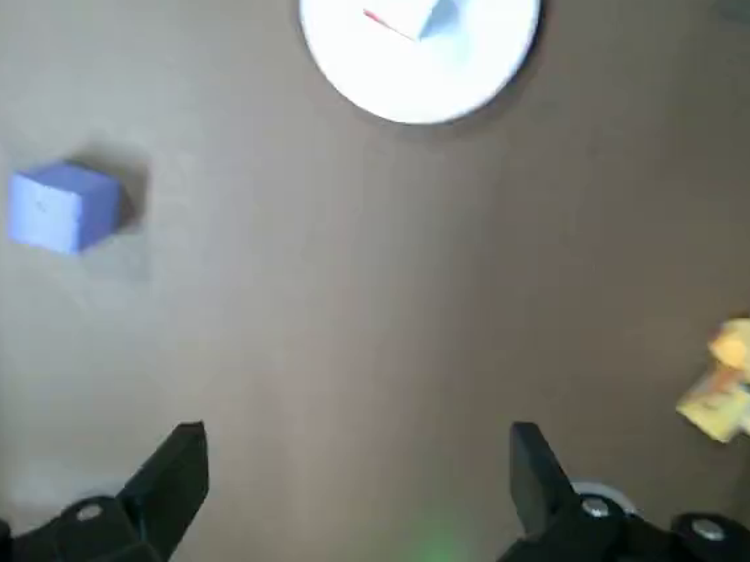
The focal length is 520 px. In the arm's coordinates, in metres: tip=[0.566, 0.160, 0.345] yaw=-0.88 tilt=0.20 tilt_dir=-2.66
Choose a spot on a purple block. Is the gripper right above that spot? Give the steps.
Purple block: at (62, 208)
Going straight down, the gripper lands at: (398, 192)
Gap right in the image ≈ -0.280 m
Gap up in the image ≈ -0.001 m
Image right, in the arm's axes = (cos(yaw), sin(yaw)) = (cos(-0.88), sin(-0.88)) = (0.637, -0.771)
Image up, in the arm's axes = (-sin(yaw), cos(yaw)) = (0.771, 0.637)
Move = gap right × image right + gap up × image up = -0.280 × (0.637, -0.771) + (-0.001) × (0.771, 0.637) = (-0.179, 0.215) m
Goal = tip + move = (0.566, 0.160) + (-0.179, 0.215) = (0.387, 0.375) m
Distance to move = √((-0.179)² + 0.215²) = 0.280 m
Lined up (within 0.02 m)? 0.280 ≥ 0.02, so no
